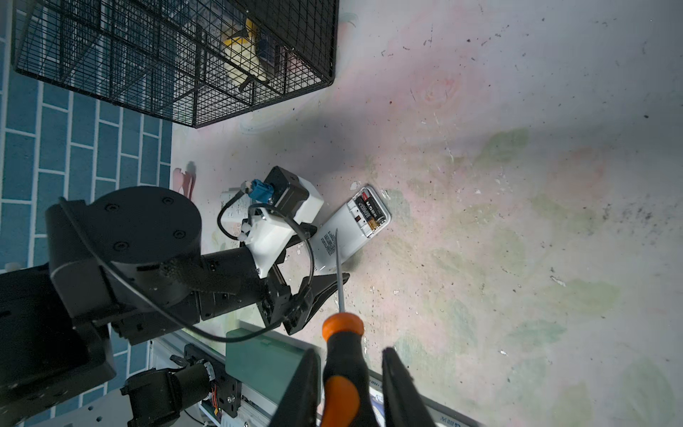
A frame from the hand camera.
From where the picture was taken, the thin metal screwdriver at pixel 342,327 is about 0.099 meters away.
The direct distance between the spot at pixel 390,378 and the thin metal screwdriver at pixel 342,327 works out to 0.032 meters.
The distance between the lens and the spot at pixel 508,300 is 0.229 meters.
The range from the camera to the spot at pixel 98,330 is 0.151 meters.
